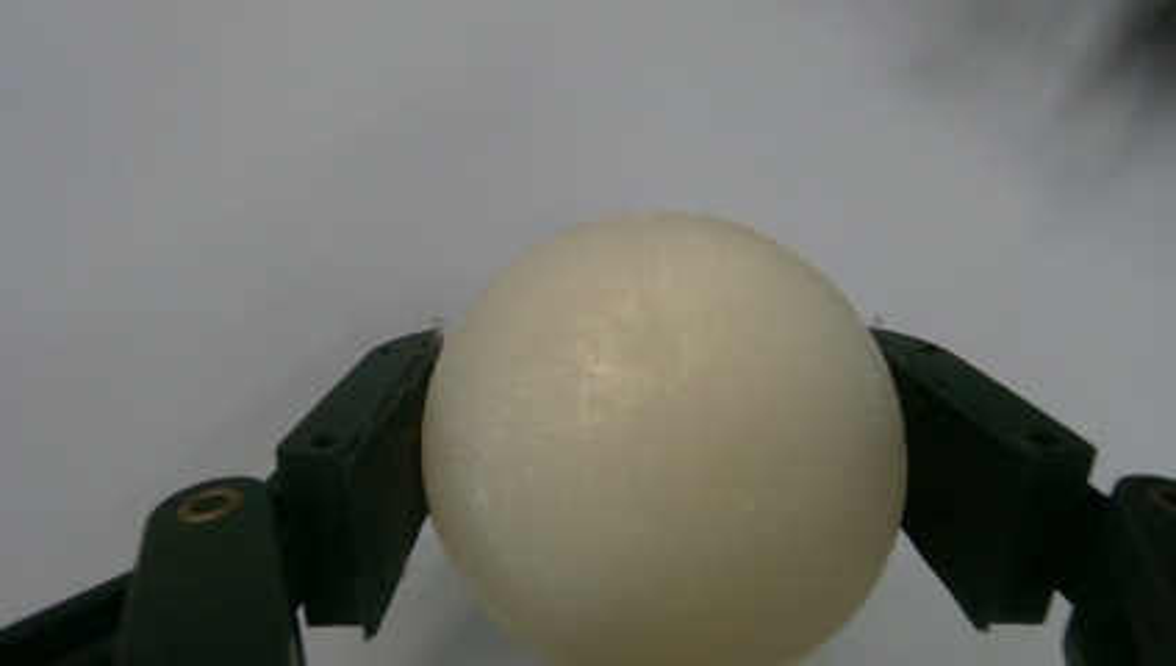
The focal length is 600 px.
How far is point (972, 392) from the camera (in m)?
0.076
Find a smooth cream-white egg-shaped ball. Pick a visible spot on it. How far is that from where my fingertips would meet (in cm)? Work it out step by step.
Where the fingertips would meet: at (639, 373), depth ~ 11.4 cm
Smooth cream-white egg-shaped ball: at (667, 448), depth ~ 6.9 cm
Forward = object depth - fingertip depth = 6.9 - 11.4 = -4.5 cm
Right of the fingertips ~ -0.1 cm
Down from the fingertips ~ 0.6 cm
Distance = sqrt(forward**2 + right**2 + down**2) = sqrt((-4.5)**2 + (-0.1)**2 + 0.6**2) = 4.5 cm
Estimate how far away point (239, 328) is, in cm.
15.7
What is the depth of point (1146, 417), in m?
0.157
